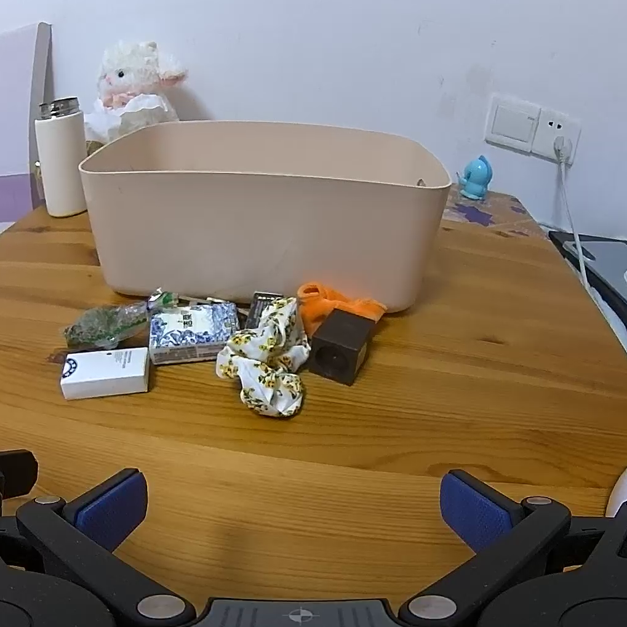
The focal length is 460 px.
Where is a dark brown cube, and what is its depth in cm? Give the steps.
Pixel: (341, 338)
Opposite edges: (328, 378), (350, 312)
Size in the image = sqrt((350 - 328)^2 + (378 - 312)^2) = 70 px
Actual size: about 4.9 cm
Depth = focal length * actual size / size in the image = 460 * 4.9 / 70 = 32.2 cm
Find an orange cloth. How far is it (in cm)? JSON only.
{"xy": [318, 299], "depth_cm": 33.8}
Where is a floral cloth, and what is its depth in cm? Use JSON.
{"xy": [266, 355], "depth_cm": 28.3}
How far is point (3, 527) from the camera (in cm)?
7.6
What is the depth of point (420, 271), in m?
0.354
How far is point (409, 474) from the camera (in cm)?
26.0
